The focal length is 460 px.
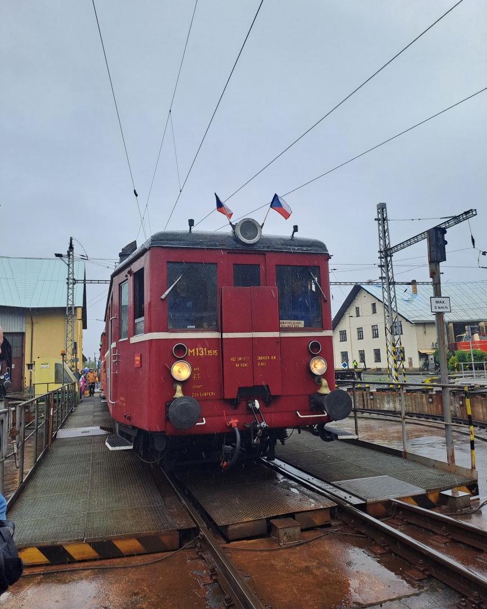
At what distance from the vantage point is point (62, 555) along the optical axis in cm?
419

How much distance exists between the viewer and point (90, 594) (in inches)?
145

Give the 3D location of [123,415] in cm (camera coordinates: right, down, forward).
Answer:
(-171, 158, 652)

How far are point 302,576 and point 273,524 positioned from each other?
0.94 metres

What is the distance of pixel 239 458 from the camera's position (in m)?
6.34

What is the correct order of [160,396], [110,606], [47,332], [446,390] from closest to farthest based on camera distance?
[110,606] < [160,396] < [446,390] < [47,332]

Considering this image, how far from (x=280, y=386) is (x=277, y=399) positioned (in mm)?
174

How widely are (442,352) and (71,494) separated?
5.30 meters

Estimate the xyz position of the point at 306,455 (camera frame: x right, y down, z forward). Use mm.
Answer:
(1075, 2555, 7750)

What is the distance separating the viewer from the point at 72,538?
14.0ft

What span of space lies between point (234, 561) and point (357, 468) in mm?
3054

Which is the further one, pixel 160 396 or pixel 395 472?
pixel 395 472

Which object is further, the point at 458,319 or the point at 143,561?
the point at 458,319

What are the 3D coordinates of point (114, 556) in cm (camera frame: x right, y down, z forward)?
(-122, 238, 432)

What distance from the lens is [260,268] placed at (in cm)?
607

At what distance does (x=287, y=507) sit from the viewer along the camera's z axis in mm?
5141

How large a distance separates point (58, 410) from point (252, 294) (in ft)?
23.7

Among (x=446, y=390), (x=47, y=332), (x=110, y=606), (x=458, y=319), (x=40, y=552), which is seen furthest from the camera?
(x=458, y=319)

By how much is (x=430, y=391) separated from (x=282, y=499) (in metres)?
12.4

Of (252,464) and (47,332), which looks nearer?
(252,464)

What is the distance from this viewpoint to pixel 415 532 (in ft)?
15.7

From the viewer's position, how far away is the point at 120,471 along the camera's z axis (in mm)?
6855

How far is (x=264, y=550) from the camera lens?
4.44 m
